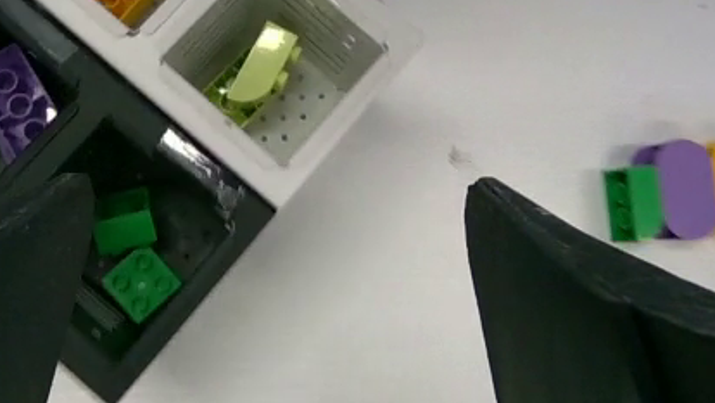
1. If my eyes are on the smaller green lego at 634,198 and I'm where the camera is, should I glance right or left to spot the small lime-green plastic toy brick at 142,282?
left
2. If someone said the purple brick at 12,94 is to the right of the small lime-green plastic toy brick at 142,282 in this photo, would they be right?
no
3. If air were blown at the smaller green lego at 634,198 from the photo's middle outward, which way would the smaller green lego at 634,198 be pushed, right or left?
right
